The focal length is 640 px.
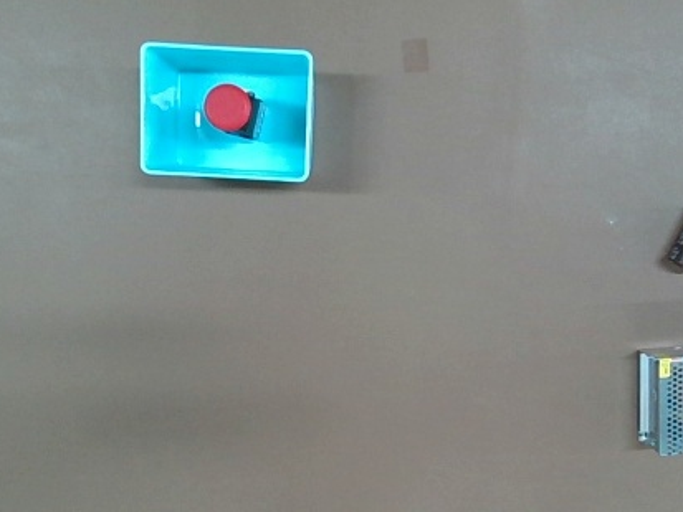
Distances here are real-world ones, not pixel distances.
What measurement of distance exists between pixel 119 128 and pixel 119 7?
109mm

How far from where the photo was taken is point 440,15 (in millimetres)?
600

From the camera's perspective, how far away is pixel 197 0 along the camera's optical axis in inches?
24.16

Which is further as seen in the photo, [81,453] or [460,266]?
[81,453]

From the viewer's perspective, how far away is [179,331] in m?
0.645

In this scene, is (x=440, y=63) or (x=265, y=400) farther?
(x=265, y=400)

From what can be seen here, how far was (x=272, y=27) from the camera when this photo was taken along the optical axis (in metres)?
0.612

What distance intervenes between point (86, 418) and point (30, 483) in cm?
9.5

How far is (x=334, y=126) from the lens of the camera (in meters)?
0.616

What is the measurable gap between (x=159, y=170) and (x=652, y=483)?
0.570m

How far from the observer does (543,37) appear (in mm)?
595

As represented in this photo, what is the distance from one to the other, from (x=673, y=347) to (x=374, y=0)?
0.444 m

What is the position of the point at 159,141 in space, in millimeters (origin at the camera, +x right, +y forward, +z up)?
(-160, 587, 101)

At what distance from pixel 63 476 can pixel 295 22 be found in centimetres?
51.0

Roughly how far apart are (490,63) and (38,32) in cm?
42.0

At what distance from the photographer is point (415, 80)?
0.607m

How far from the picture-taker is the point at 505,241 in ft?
2.018

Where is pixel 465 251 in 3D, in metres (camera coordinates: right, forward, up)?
(0.121, 0.619, 0.004)

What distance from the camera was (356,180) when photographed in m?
0.619

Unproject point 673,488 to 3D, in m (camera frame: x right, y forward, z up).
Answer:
(0.346, 0.627, -0.242)

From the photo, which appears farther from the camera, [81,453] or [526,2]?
[81,453]
